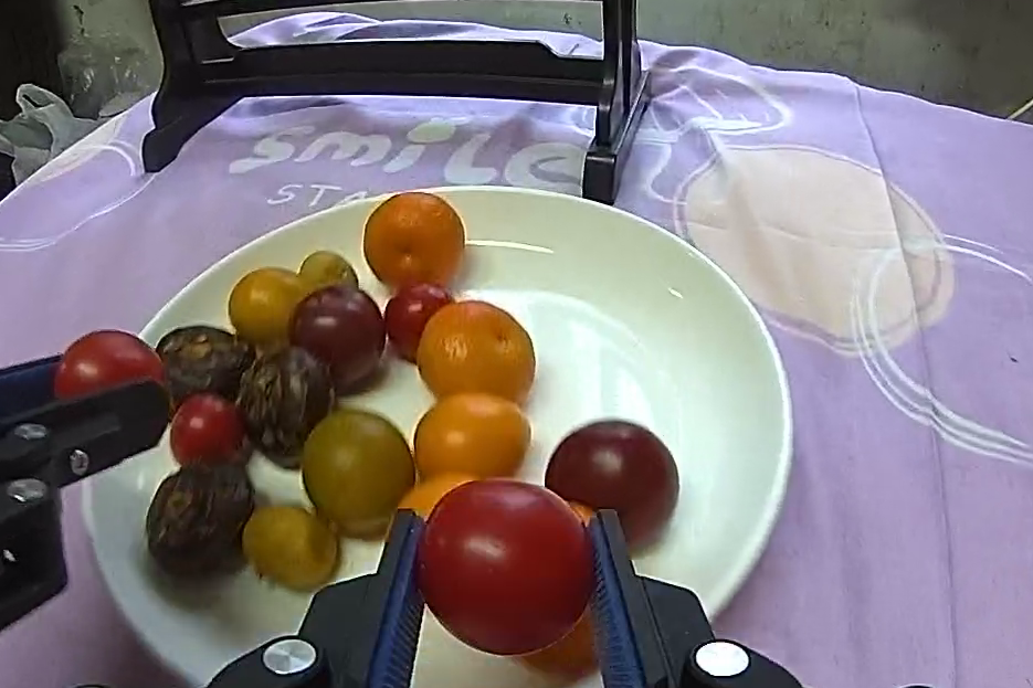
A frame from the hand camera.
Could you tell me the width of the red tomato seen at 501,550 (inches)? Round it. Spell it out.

One inch.

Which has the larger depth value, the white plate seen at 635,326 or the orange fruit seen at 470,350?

The white plate.

